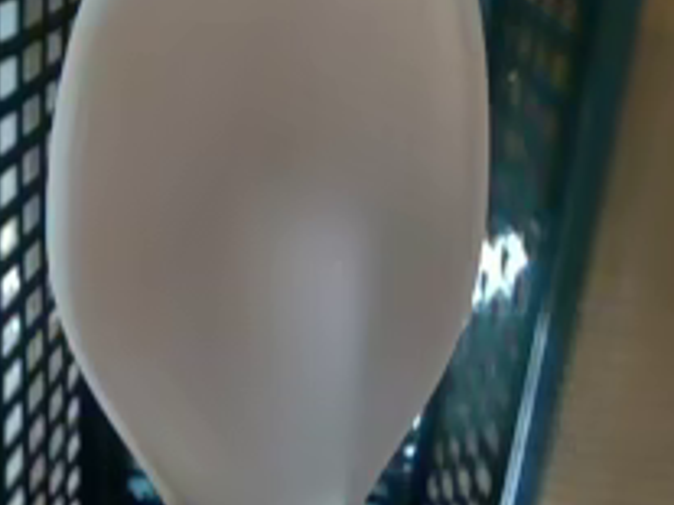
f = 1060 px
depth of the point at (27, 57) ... 22.3 centimeters
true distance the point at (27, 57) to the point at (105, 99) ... 15.1 centimeters
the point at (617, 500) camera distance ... 33.8 centimeters
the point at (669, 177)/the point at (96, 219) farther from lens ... the point at (669, 177)
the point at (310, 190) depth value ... 8.5 centimeters
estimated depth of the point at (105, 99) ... 8.3 centimeters
